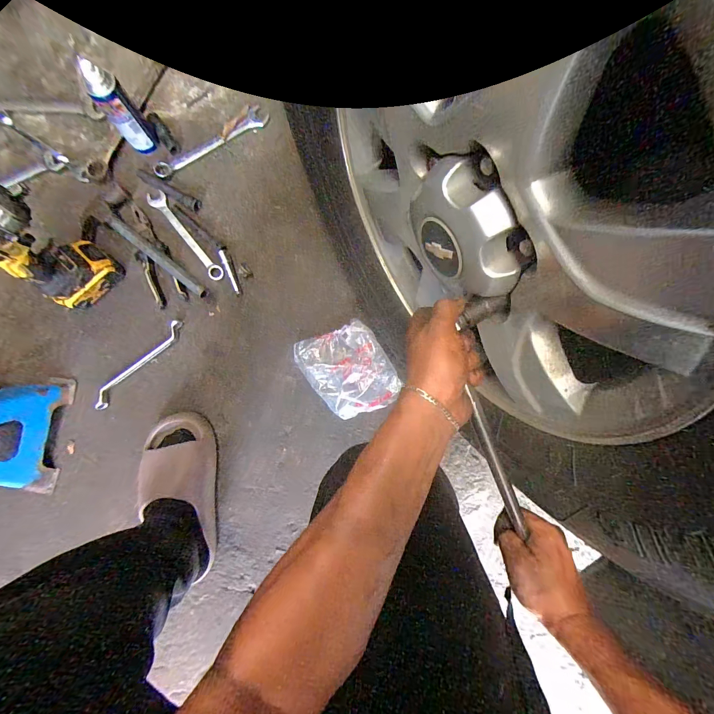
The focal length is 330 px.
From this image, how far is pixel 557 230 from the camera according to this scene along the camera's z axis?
0.21 m

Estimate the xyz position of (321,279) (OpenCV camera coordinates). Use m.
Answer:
(-0.072, -0.159, 0.674)

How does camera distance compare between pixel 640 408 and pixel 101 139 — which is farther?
pixel 101 139

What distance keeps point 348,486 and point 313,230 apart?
558mm

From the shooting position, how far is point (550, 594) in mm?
325

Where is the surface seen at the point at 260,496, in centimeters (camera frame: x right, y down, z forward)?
(-17.9, 25.8, 60.9)

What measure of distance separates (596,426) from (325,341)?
0.45 m

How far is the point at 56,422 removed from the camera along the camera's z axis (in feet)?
1.89

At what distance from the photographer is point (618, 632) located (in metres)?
0.28

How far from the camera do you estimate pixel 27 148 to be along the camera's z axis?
0.69m

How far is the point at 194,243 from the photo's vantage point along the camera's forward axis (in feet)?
2.12

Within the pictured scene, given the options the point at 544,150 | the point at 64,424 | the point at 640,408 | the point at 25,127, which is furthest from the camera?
the point at 25,127

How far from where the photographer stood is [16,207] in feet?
1.39

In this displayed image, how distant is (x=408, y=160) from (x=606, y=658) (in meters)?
0.48

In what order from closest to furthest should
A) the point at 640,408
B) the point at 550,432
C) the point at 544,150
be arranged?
the point at 544,150
the point at 640,408
the point at 550,432

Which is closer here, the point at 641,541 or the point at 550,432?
the point at 641,541

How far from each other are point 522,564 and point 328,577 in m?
0.23

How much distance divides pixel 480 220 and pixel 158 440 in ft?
1.93

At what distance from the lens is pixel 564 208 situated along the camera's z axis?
0.21 metres

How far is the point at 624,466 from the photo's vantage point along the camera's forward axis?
0.26 meters

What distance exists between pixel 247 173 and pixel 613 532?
0.80m

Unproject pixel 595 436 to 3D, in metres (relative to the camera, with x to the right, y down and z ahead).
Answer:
(0.204, 0.068, 0.282)
